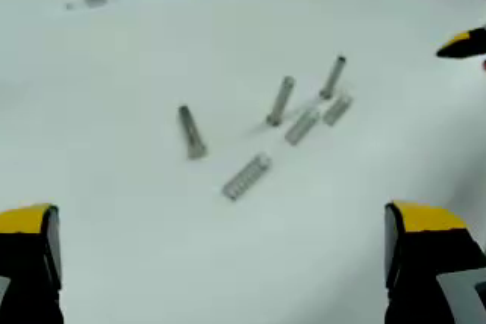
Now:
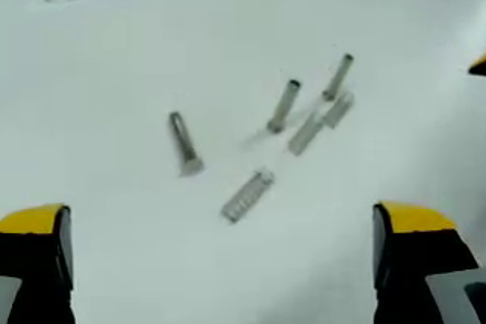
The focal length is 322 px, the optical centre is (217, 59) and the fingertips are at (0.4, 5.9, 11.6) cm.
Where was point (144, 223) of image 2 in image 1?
[152, 201]
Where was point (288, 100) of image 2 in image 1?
[284, 96]
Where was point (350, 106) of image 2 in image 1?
[348, 106]
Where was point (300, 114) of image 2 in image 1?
[297, 110]
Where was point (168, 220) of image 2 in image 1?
[174, 198]
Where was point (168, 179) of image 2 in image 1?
[174, 163]
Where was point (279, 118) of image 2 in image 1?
[277, 113]
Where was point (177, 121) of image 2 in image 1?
[185, 113]
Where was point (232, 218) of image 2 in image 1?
[232, 197]
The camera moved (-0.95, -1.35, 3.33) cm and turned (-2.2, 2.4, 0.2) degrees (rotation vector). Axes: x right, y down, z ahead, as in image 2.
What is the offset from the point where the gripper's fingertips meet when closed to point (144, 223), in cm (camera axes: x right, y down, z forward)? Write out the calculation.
Match in image 1: (152, 201)
Lens distortion: too large to triangulate
Depth ≈ 20.2 cm
Right of the camera ≈ -5.1 cm
Down from the camera ≈ 11.6 cm
Offset = (right, down, depth) − fingertips = (-5.1, 11.6, 20.2) − (0.4, 5.9, 11.6) = (-5.5, 5.7, 8.6) cm
Between the fingers? no
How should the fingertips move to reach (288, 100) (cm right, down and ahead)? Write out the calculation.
Match in image 1: (284, 96)
Lens distortion: small
Corrected for the turn = (284, 96) rotated by (2.2, -2.4, -0.2) degrees = (270, 83)
Disparity in x = 270 − 288 = -18 px
Pixels from centre = 270 − 217 = 53 px
Depth = (focal length × move right − pixels from centre × move ahead) ÷ disparity = (322 × (-0.95) − 53 × 3.33) ÷ (-18) = (-305.9 − 176.49) ÷ (-18) = -482.39 ÷ (-18) = 26.8 cm
Right of the camera = (x − centre x) × depth ÷ focal length = (288 − 217) × 26.8 ÷ 322 = 5.9 cm
Down from the camera = (y − centre y) × depth ÷ focal length = (100 − 59) × 26.8 ÷ 322 = 3.4 cm
Offset = (right, down, depth) − fingertips = (5.9, 3.4, 26.8) − (0.4, 5.9, 11.6) = (5.5, -2.5, 15.2) cm
Between the fingers? no
